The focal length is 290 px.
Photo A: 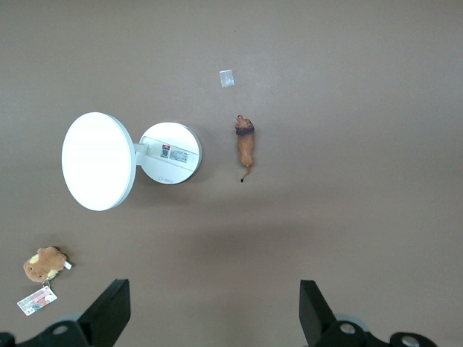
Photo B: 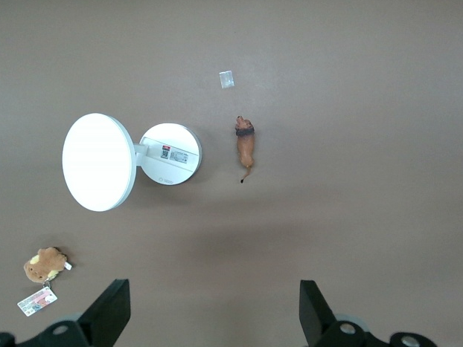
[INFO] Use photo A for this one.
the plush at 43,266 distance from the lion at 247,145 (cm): 48.5
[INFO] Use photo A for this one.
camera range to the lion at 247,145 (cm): 52.6
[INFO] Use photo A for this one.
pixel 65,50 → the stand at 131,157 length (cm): 38.5
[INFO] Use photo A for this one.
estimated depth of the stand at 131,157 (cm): 32.3
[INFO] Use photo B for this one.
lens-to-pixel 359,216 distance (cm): 58.5
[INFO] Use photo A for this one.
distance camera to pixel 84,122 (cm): 34.2
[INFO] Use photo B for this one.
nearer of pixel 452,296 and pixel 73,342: pixel 73,342
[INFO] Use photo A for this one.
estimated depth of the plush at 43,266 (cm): 58.8
